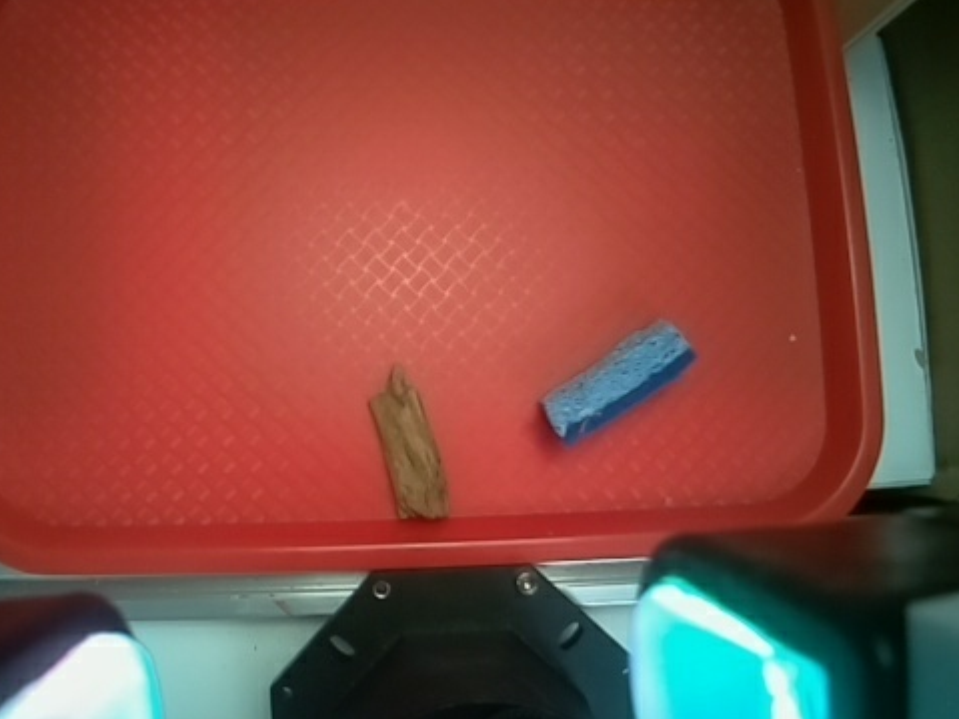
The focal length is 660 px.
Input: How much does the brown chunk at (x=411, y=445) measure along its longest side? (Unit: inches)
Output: That's around 2.5 inches.
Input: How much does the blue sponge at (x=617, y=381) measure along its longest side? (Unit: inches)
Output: That's around 2.7 inches.
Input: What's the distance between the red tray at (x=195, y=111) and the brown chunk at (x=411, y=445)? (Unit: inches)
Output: Looks like 7.0 inches.
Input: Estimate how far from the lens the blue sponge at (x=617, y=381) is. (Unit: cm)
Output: Around 27.3 centimetres.
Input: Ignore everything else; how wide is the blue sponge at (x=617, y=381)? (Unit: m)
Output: About 0.024 metres, judging by the image.
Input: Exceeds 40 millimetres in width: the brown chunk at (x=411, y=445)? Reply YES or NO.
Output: NO
